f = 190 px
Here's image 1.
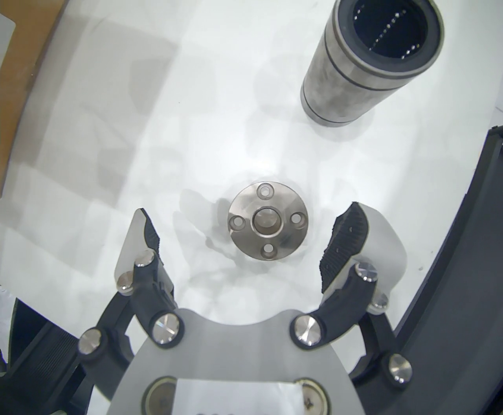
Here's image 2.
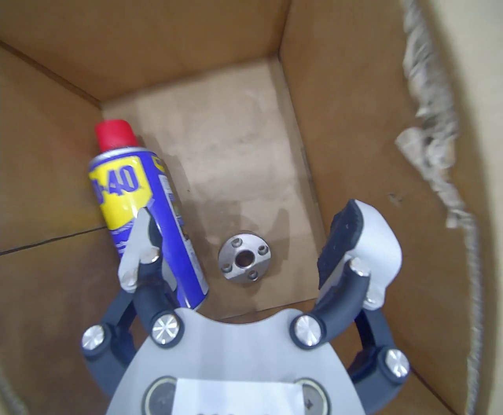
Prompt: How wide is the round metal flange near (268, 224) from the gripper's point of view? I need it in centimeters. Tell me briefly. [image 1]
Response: The true width of the round metal flange near (268, 224) is 5.6 cm.

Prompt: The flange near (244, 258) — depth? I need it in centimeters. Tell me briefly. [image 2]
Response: The camera sees the flange near (244, 258) at a depth of 21.3 cm.

